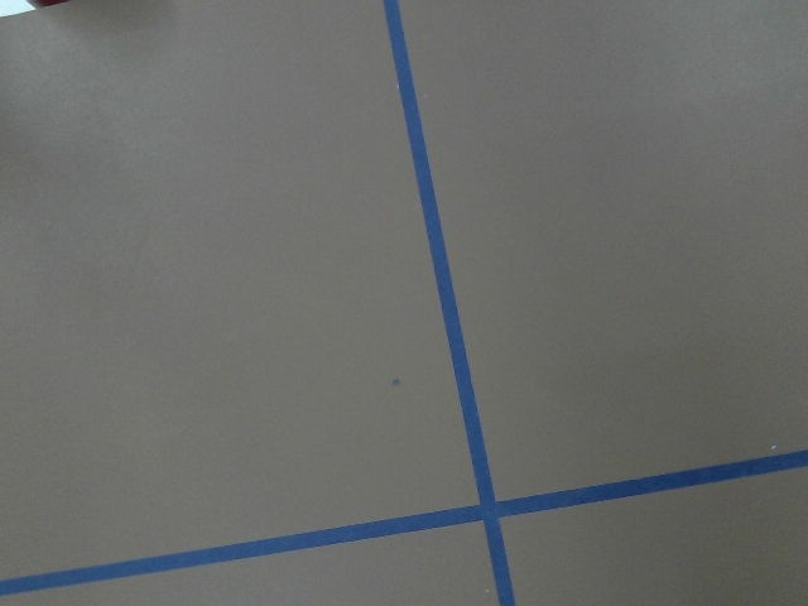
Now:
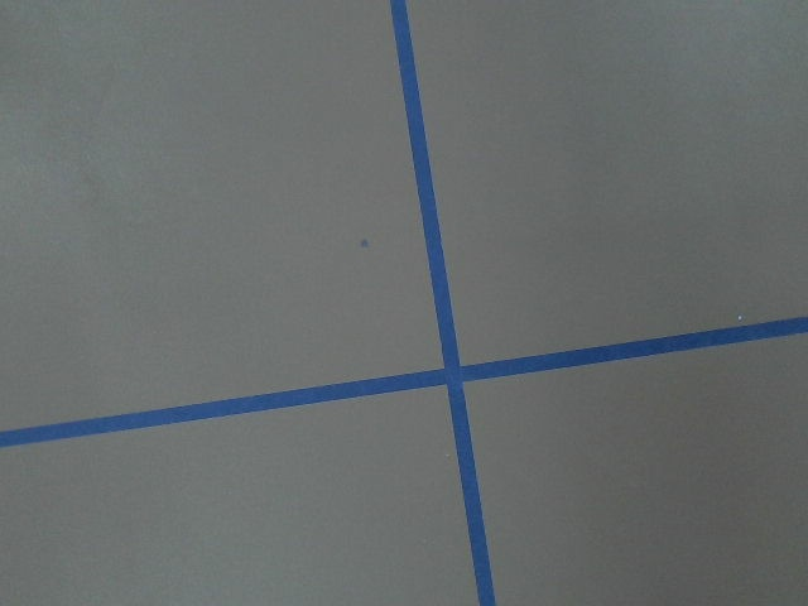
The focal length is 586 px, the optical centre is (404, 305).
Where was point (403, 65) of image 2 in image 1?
[427, 206]
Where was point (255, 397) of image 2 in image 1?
[296, 536]
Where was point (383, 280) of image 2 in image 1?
[415, 418]
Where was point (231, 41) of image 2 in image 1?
[261, 189]
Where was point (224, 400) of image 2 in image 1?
[265, 540]
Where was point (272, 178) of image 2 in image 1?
[304, 321]
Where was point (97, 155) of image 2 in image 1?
[138, 304]
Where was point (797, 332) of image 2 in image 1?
out of view
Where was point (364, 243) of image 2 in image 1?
[396, 381]
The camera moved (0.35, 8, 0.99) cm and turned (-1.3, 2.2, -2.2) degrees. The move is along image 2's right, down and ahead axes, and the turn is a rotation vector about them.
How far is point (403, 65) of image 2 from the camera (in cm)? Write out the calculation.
In image 1: (427, 206)
Lens distortion: small
Without the rotation = (427, 206) rotated by (1.3, -2.2, 2.2) degrees = (409, 193)
Disparity in y = 193 - 65 = 128 px
Pixels from centre = 193 - 305 = -112 px
Depth = (focal length * move down - pixels from centre * move ahead) / disparity = (586 * 8 - (-112) * 0.99) / 128 = (4688 - (-110.88)) / 128 = 4798.88 / 128 = 37.5 cm
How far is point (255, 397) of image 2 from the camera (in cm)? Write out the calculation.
In image 1: (296, 536)
Lens distortion: small
Without the rotation = (296, 536) rotated by (1.3, -2.2, 2.2) degrees = (265, 518)
Disparity in y = 518 - 397 = 121 px
Pixels from centre = 518 - 305 = 213 px
Depth = (focal length * move down - pixels from centre * move ahead) / disparity = (586 * 8 - 213 * 0.99) / 121 = (4688 - 210.87) / 121 = 4477.13 / 121 = 37.0 cm
